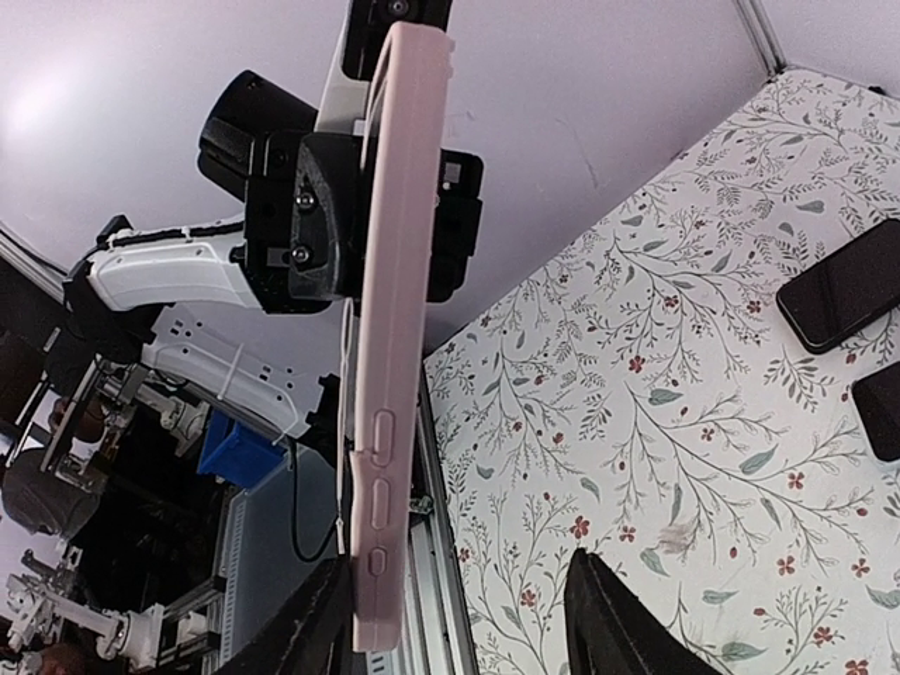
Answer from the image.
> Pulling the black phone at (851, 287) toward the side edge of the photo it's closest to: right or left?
Right.
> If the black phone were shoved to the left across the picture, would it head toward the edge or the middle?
The middle.
